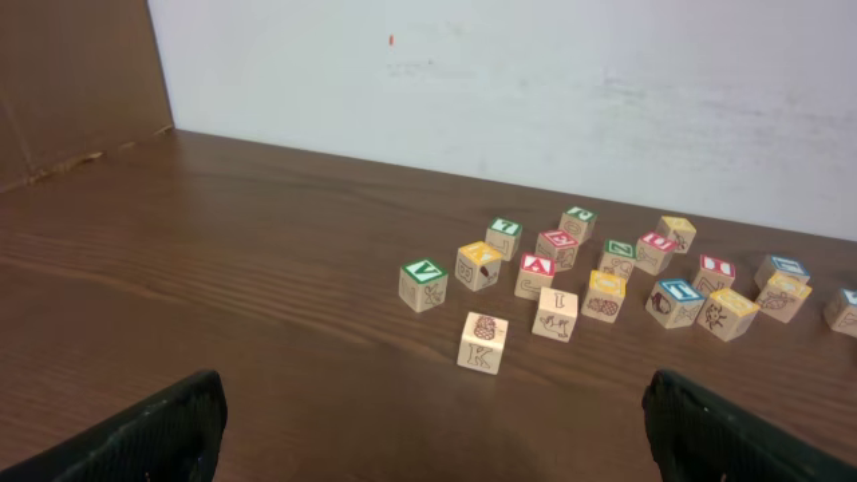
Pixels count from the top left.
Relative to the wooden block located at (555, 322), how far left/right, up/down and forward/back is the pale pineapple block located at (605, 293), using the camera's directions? 4.9 cm right, 2.0 cm up, 2.1 cm forward
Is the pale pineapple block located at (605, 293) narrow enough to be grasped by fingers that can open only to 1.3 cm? no
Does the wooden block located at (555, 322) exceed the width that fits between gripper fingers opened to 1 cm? yes
